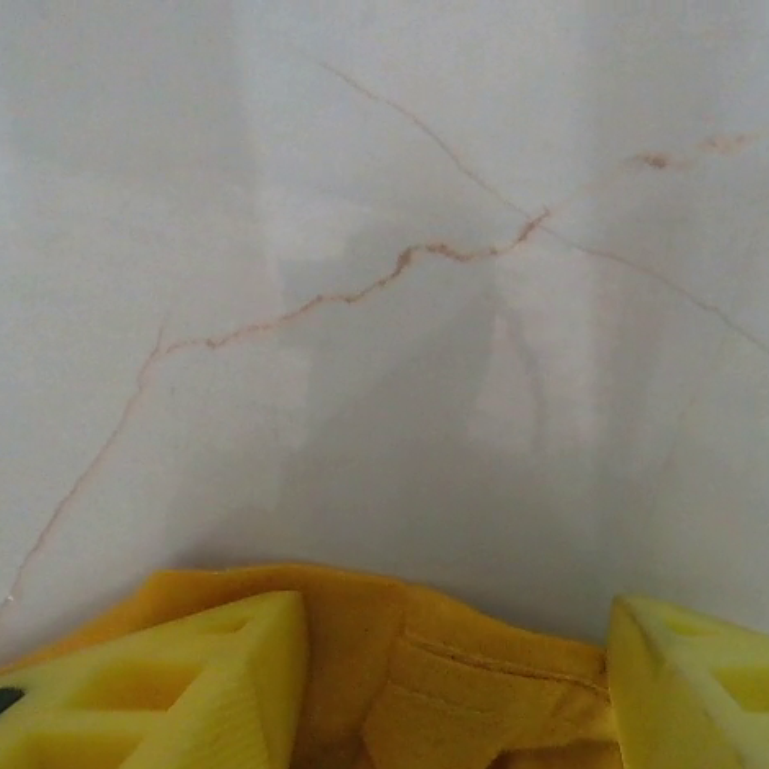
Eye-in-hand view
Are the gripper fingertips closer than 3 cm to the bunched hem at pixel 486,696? Yes
